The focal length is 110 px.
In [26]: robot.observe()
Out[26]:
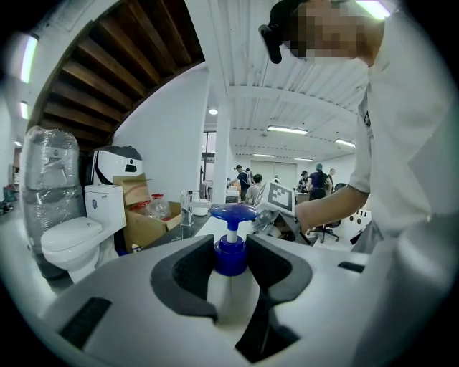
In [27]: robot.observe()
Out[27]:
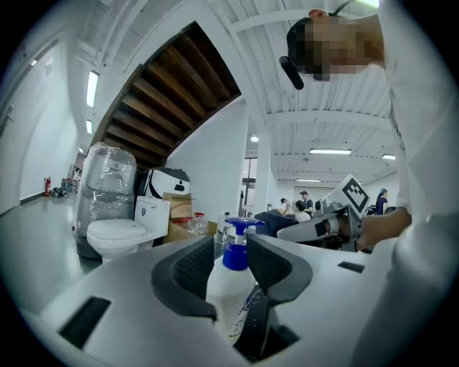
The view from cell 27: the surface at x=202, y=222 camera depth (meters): 1.24
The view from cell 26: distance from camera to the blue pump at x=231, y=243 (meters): 0.10
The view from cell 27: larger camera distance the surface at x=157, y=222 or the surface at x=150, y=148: surface at x=150, y=148
